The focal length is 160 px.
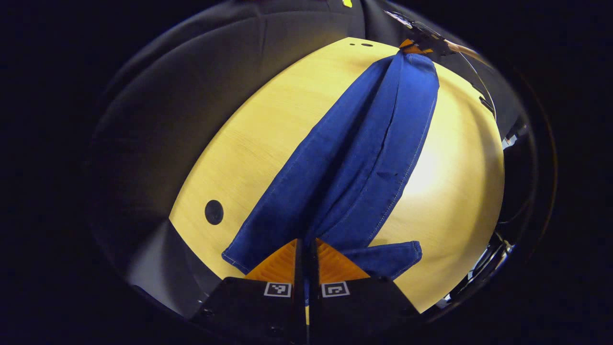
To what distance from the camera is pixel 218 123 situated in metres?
0.28

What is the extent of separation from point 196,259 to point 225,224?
0.16 meters

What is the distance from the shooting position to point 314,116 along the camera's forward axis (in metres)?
0.29

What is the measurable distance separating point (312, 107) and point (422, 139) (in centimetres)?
23.7

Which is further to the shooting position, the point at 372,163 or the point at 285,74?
the point at 285,74

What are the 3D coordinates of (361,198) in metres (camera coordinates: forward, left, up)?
(0.208, -0.080, -0.038)

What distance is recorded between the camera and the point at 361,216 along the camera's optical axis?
0.664 ft

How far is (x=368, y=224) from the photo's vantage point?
20.0cm

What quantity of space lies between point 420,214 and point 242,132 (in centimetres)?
38.8

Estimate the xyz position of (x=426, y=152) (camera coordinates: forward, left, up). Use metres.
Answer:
(0.221, -0.229, 0.050)

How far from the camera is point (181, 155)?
229 mm

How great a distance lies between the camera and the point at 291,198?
0.742 ft

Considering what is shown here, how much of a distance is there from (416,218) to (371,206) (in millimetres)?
94

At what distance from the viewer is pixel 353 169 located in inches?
8.75

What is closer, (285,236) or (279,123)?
(285,236)

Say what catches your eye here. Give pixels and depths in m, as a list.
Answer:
- blue jeans (364,153): 0.226 m
- yellow wooden table (249,148): 0.286 m

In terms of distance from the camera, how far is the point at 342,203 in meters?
0.21
